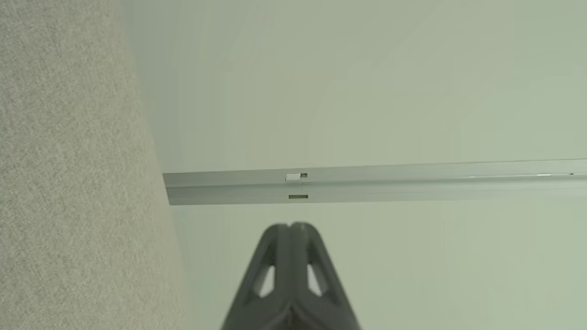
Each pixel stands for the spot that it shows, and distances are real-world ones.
The spot at pixel [91, 97] lies at a distance from the spot at pixel [322, 119] of about 18.3 in.
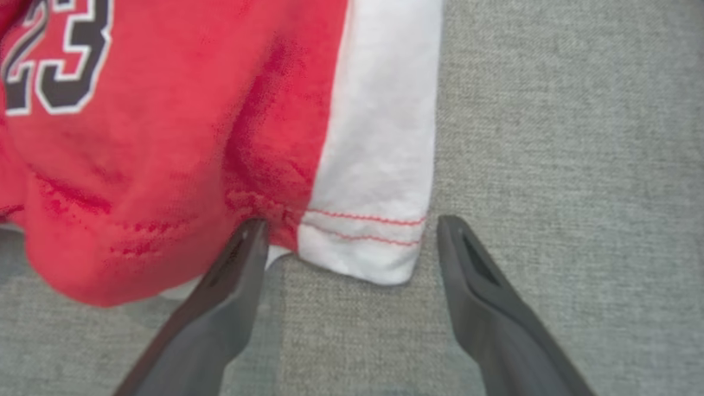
The garment at [146, 127] lies at a distance from the spot at pixel [597, 207] of about 4.4 in.
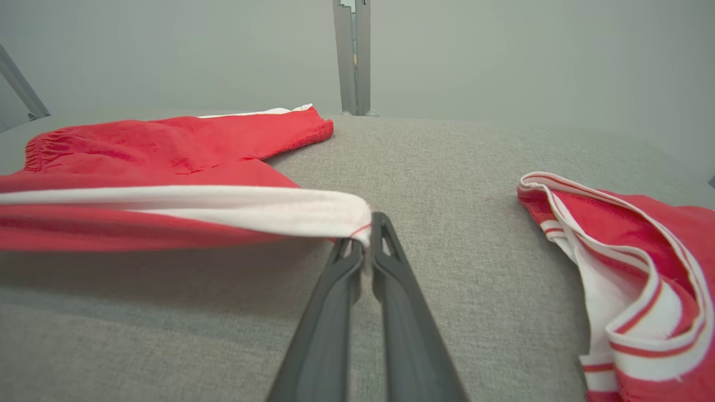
The spot at pixel [515, 336] lies at a distance from the table at [514, 298] of about 0.9 in.
